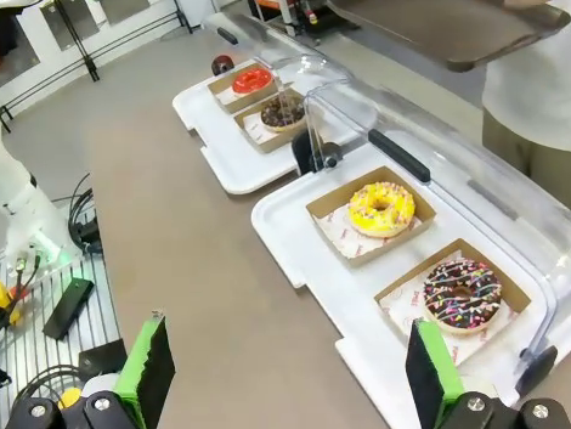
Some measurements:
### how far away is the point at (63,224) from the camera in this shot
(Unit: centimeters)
About 98.4 centimeters

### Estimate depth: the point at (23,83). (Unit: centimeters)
About 366.9 centimeters

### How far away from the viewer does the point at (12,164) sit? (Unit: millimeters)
About 837 millimeters

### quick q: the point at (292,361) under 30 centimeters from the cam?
No

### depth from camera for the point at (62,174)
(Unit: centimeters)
About 269.8 centimeters

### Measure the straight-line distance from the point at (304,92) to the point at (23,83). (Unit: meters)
About 4.149 meters

